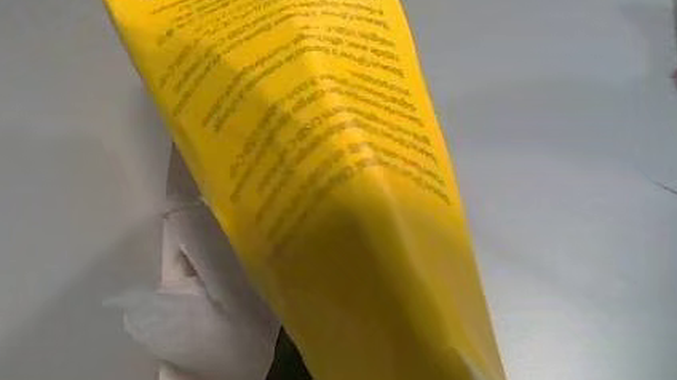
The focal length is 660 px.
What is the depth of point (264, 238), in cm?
7.1
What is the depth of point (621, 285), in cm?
18.6
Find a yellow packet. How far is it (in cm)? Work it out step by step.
Pixel: (254, 7)
Opposite edges: (207, 202), (429, 101)
Span in the image = sqrt((429 - 207)^2 + (202 - 101)^2) = 244 px
True span ≈ 3.2 cm
Depth = focal length * true span / span in the image = 660 * 3.2 / 244 = 8.7 cm
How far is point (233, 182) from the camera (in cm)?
7.6
